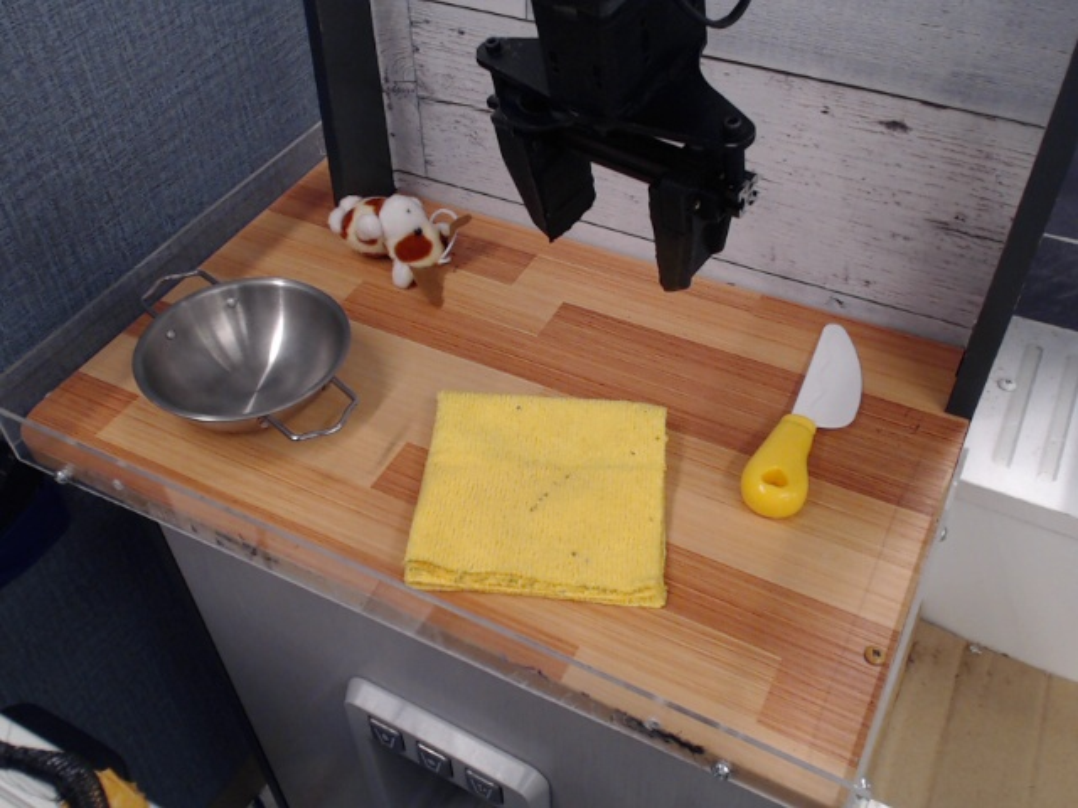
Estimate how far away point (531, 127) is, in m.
0.335
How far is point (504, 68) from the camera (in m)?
0.327
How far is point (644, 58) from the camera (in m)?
0.296
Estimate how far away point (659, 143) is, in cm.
31.8
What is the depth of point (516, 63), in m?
0.327
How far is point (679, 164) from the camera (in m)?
0.304
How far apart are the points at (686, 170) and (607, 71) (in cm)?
3.8
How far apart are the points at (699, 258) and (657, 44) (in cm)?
7.4
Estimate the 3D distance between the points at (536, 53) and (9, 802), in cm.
26.2
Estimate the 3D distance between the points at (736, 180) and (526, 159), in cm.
7.6
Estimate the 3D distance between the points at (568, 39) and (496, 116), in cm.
5.5
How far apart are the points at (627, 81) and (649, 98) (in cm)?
1.2
